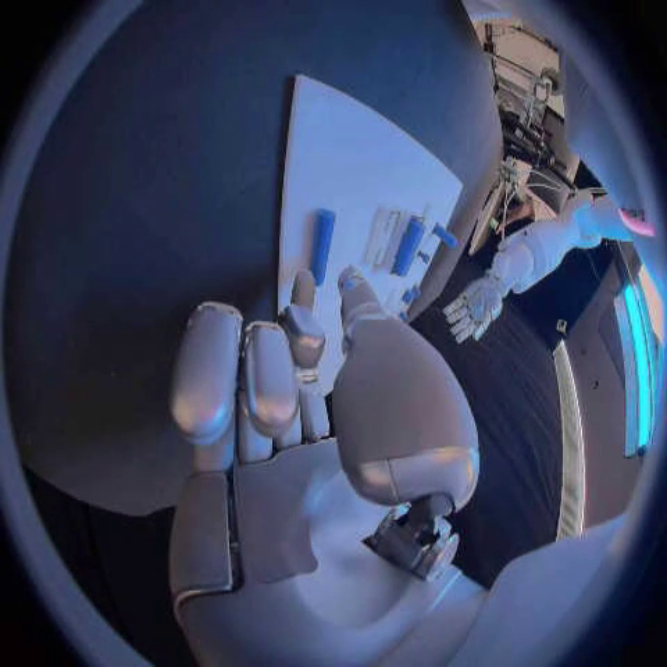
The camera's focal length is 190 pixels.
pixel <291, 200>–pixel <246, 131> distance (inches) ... 2
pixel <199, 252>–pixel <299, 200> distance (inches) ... 3
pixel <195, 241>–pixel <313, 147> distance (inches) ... 3
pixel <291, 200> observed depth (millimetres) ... 112
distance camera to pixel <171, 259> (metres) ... 0.08
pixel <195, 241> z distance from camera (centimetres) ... 9
